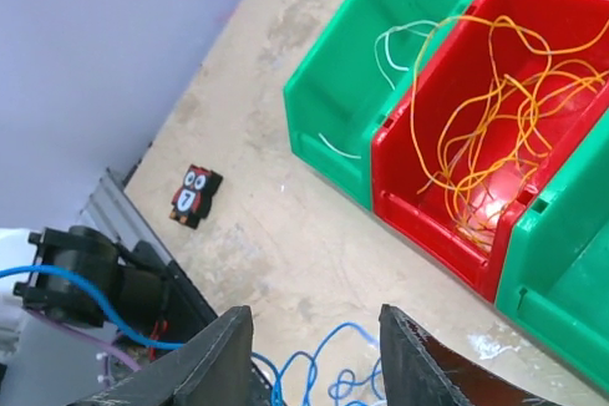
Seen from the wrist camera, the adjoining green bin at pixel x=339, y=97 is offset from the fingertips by 0.8 inches to the right.
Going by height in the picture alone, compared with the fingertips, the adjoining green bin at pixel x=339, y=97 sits higher.
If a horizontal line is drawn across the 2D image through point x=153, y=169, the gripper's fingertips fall below it.
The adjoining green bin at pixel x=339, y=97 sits 17.2 inches from the camera.
